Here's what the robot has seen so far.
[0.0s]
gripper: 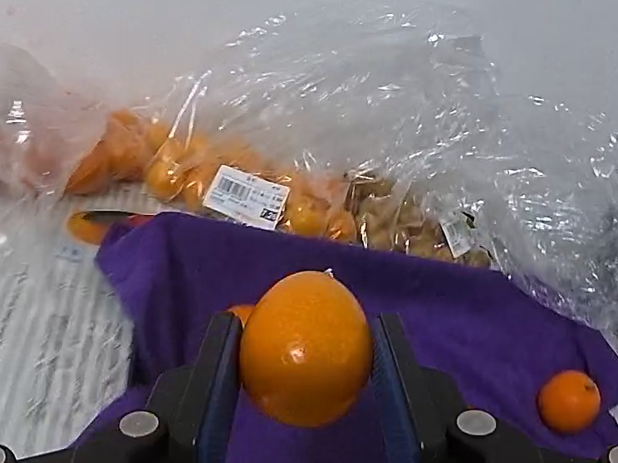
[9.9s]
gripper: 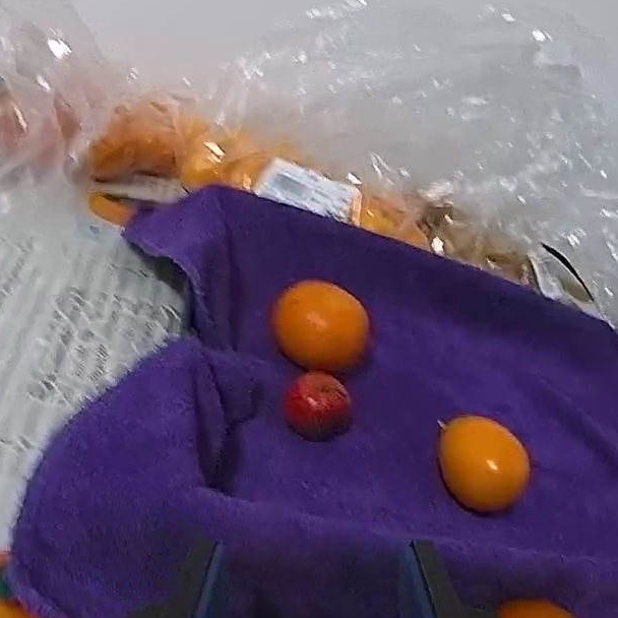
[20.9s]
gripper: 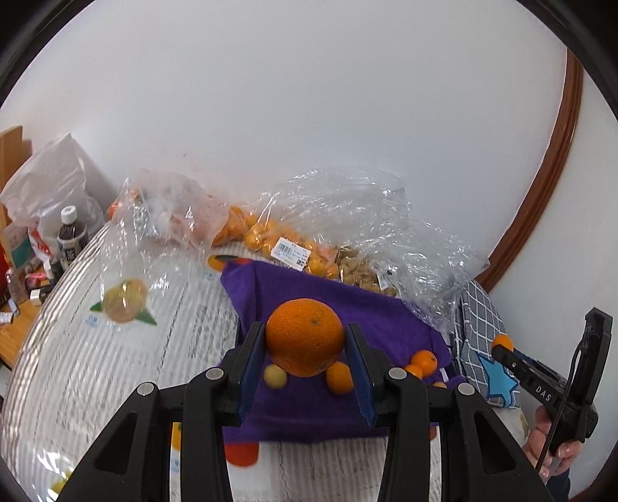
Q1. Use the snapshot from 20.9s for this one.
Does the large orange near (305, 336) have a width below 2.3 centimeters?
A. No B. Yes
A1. A. No

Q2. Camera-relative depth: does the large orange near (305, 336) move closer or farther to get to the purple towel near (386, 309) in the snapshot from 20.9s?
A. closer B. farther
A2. B. farther

